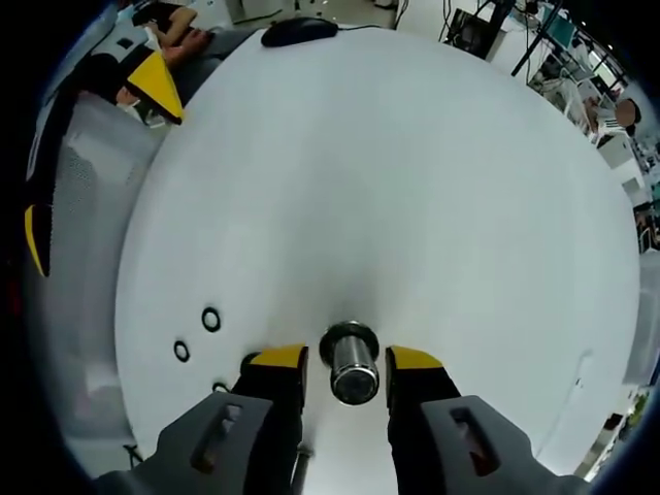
The surface at (171,233) has a depth from the camera of 149 millimetres.
The surface at (227,368) has a depth from the camera of 130 millimetres.
The surface at (226,223) has a depth from the camera of 148 millimetres.
The surface at (216,375) has a depth from the camera of 129 millimetres.
